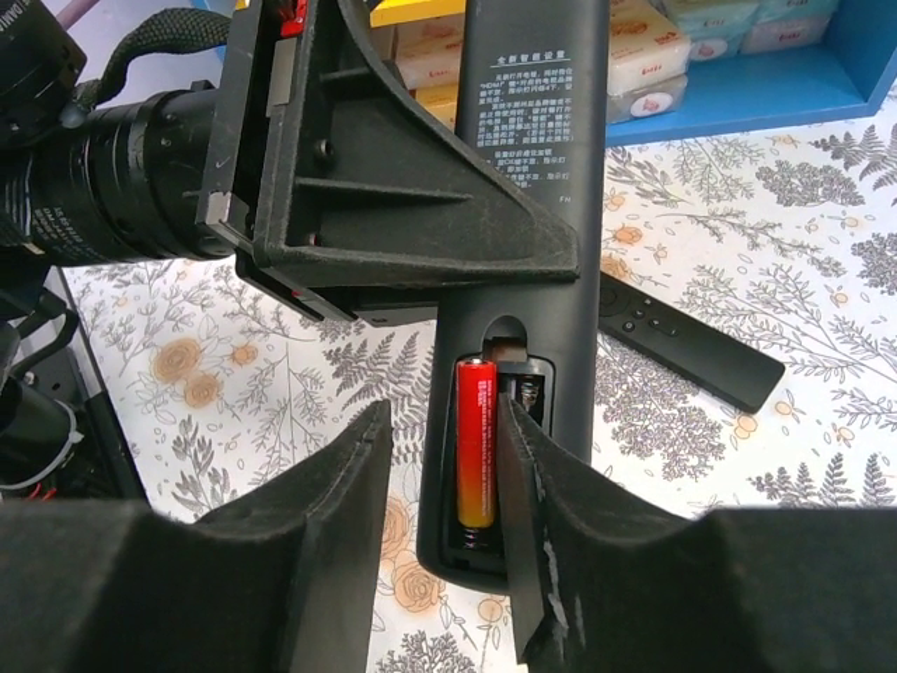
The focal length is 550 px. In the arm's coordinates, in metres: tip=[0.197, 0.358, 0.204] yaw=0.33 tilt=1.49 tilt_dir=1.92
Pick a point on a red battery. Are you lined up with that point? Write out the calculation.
Red battery: at (475, 442)
Where the gripper would land if lowered vertically: (445, 416)
Offset right in the picture ≈ 0.008 m
Offset up in the picture ≈ -0.009 m
Picture right, in the arm's axes = (cos(yaw), sin(yaw)) = (cos(0.33), sin(0.33)) = (0.946, 0.324)
Picture up, in the arm's axes = (-sin(yaw), cos(yaw)) = (-0.324, 0.946)
Move = offset right × picture right + offset up × picture up = 0.008 × (0.946, 0.324) + (-0.009) × (-0.324, 0.946) = (0.010, -0.006) m
New position = tip + move = (0.197, 0.358) + (0.010, -0.006) = (0.207, 0.352) m
Distance to move = √(0.010² + (-0.006)²) = 0.012 m
Lined up (within 0.02 m)? 0.012 < 0.02, so yes
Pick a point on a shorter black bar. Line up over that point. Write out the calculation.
Shorter black bar: at (687, 344)
Where the gripper would land if lowered vertically: (445, 416)
Offset right in the picture ≈ 0.123 m
Offset up in the picture ≈ 0.129 m
Picture right, in the arm's axes = (cos(yaw), sin(yaw)) = (cos(0.33), sin(0.33)) = (0.946, 0.324)
Picture up, in the arm's axes = (-sin(yaw), cos(yaw)) = (-0.324, 0.946)
Move = offset right × picture right + offset up × picture up = 0.123 × (0.946, 0.324) + 0.129 × (-0.324, 0.946) = (0.075, 0.162) m
New position = tip + move = (0.197, 0.358) + (0.075, 0.162) = (0.272, 0.520) m
Distance to move = √(0.075² + 0.162²) = 0.179 m
Lined up to begin with (within 0.02 m)? 0.179 ≥ 0.02, so no
